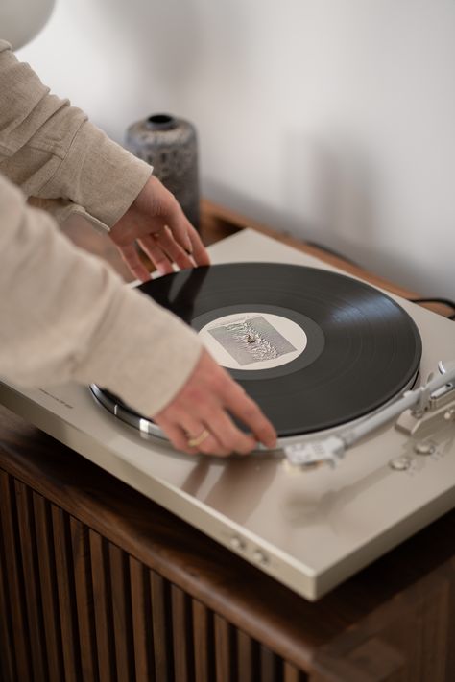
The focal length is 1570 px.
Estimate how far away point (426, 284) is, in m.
1.986
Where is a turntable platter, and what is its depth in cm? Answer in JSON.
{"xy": [297, 338], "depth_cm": 161.9}
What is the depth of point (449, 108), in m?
1.853
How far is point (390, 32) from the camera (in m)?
1.868
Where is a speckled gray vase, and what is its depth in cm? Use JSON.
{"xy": [170, 156], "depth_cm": 201.5}
